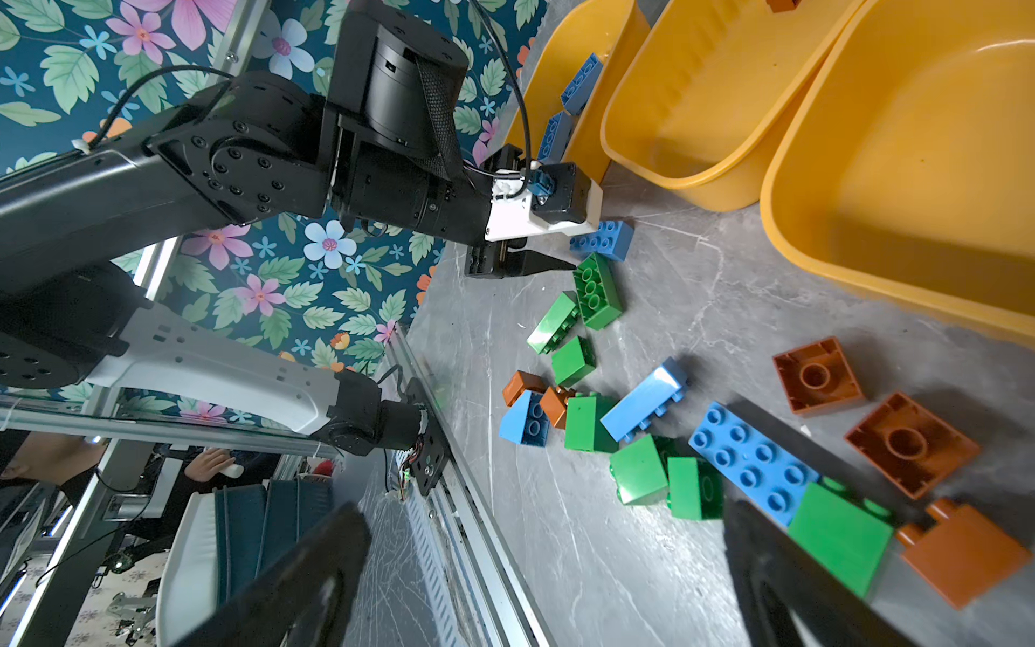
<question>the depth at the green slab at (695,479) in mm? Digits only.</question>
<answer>214</answer>
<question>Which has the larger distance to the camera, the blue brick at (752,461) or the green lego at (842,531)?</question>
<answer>blue brick</answer>
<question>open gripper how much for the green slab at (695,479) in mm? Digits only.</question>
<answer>34</answer>
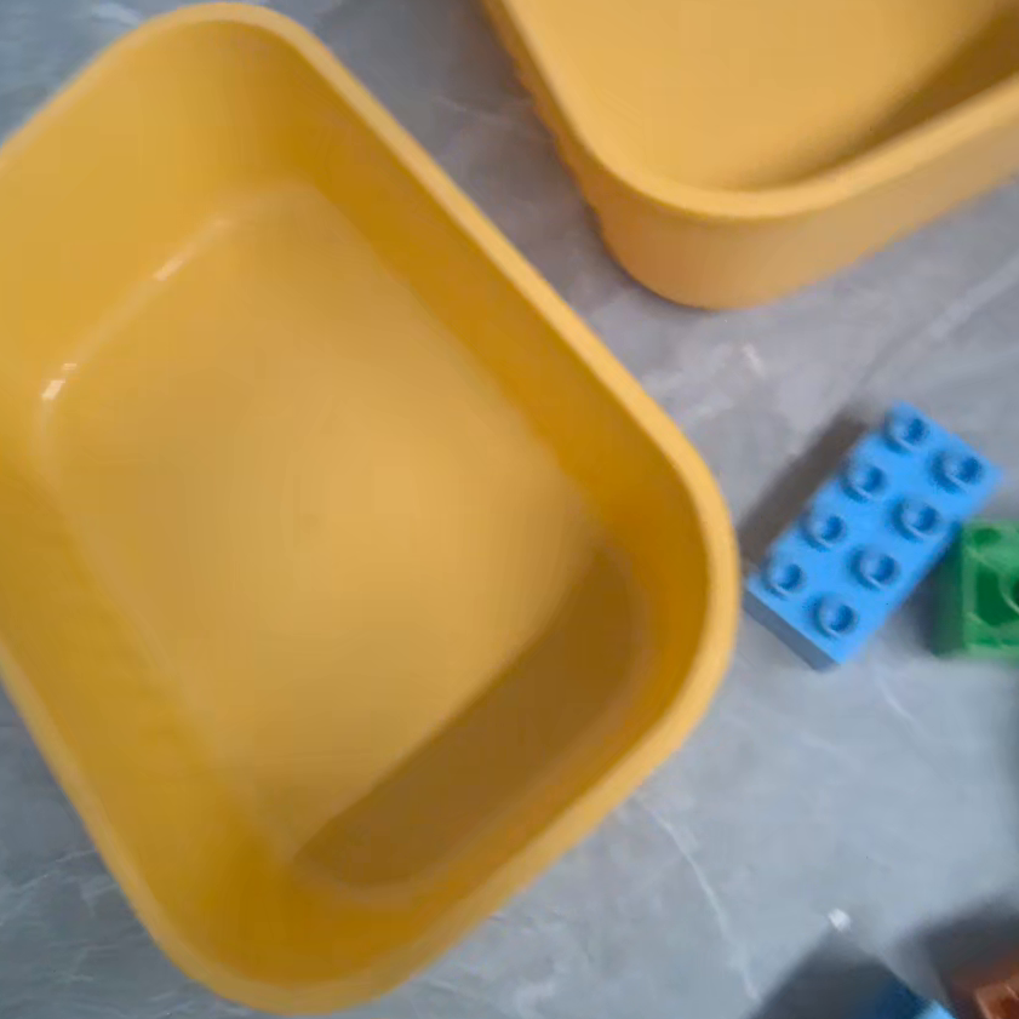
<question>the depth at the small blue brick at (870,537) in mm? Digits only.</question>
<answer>214</answer>
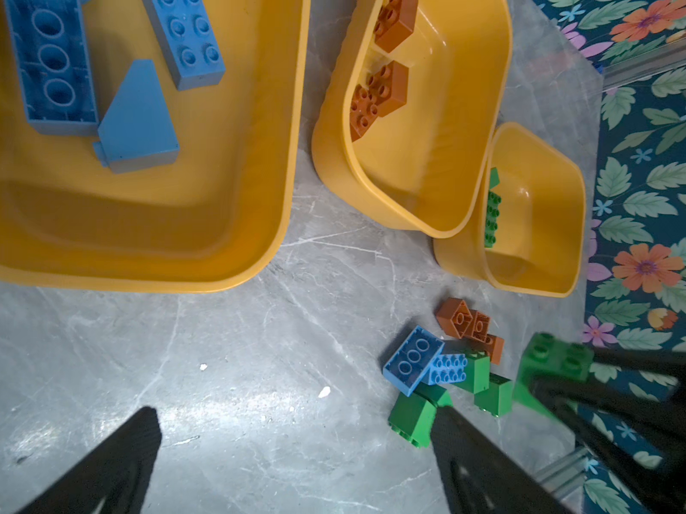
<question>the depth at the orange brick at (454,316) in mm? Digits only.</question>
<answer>337</answer>
